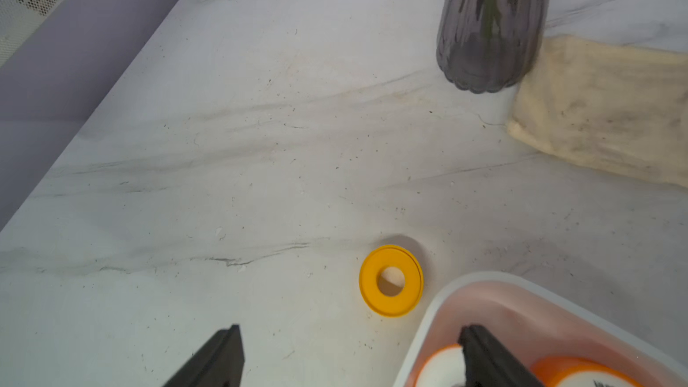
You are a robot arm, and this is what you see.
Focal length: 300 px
The vase: still ahead of the fingertips after they advance 10 centimeters in the direction they face?
A) Yes B) No
=> A
in my own camera frame should I move up or down so I'm pointing straight at the vase
A) up B) down
=> A
how far sideways is the vase from the tool tip
A) left: 12.4 centimeters B) right: 12.4 centimeters
=> B
